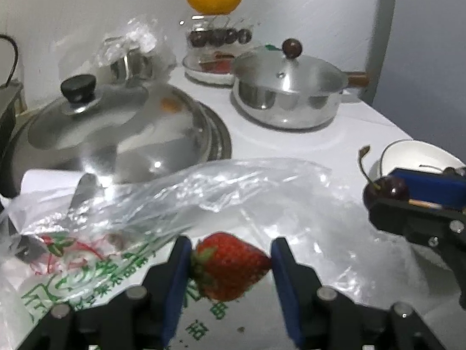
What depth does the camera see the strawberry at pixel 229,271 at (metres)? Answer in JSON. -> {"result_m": 0.104}
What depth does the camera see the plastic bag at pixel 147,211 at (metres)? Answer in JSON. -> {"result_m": 0.173}
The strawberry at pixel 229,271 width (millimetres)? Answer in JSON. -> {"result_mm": 31}
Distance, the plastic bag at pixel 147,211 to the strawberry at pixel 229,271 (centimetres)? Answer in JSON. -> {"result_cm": 9.1}
